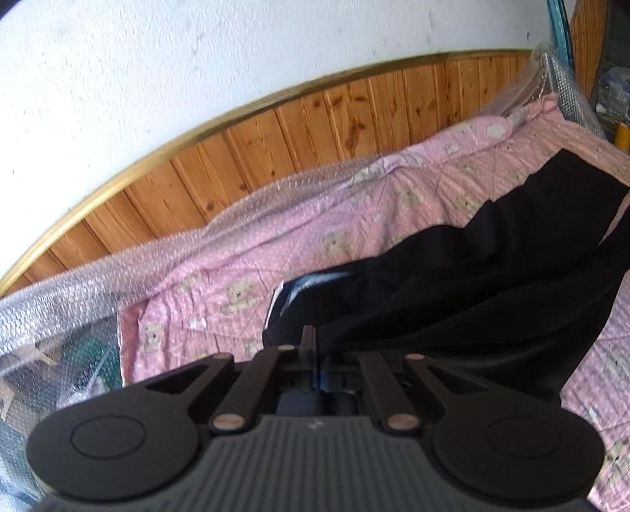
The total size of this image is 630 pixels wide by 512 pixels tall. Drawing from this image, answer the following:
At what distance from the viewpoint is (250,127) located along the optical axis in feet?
1.51

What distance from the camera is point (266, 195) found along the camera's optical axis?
0.50 meters

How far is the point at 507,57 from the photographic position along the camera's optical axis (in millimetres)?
560

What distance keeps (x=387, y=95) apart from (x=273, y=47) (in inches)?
10.08

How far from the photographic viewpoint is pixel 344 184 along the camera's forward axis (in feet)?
1.79

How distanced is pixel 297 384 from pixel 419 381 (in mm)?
44

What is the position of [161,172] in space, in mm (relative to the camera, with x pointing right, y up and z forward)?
(-264, 161, 432)

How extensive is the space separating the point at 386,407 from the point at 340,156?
0.57 metres

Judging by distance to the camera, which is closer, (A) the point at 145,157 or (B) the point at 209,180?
(A) the point at 145,157

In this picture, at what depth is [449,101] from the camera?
0.59 meters

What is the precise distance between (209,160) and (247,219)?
0.412 ft

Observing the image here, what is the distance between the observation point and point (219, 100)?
412mm

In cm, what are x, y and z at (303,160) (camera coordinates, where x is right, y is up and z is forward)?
(-2.6, 20.4, 53.8)

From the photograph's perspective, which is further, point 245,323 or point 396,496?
point 245,323

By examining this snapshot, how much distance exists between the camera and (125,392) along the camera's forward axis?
61 mm

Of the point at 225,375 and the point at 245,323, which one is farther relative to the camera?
the point at 245,323

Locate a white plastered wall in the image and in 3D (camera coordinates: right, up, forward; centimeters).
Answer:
[196, 59], at (-19.2, 33.2, 35.4)

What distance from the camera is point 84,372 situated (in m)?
0.39

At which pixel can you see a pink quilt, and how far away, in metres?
(354,236), 0.457 metres
